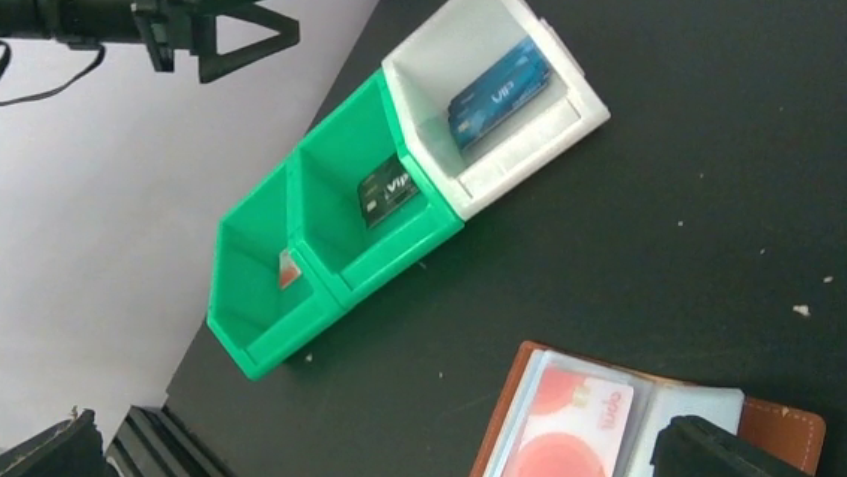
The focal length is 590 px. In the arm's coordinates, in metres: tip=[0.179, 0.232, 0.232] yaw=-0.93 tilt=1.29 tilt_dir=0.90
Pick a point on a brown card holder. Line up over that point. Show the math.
Brown card holder: at (779, 429)
Spot straight below the gripper: below the picture
Error right in the picture ≈ 0.030 m
Error up in the picture ≈ 0.066 m
Picture right, in the arm's axes = (cos(yaw), sin(yaw)) = (cos(-0.93), sin(-0.93)) = (0.598, -0.802)
Picture up, in the arm's axes = (-sin(yaw), cos(yaw)) = (0.802, 0.598)
Move = error right * picture right + error up * picture up = 0.030 * (0.598, -0.802) + 0.066 * (0.802, 0.598) = (0.071, 0.015) m
Target = tip + move = (0.179, 0.232) + (0.071, 0.015) = (0.250, 0.247) m
Length of the move = sqrt(0.071^2 + 0.015^2) = 0.073 m
Lined up already (within 0.02 m)? 0.073 >= 0.02, so no
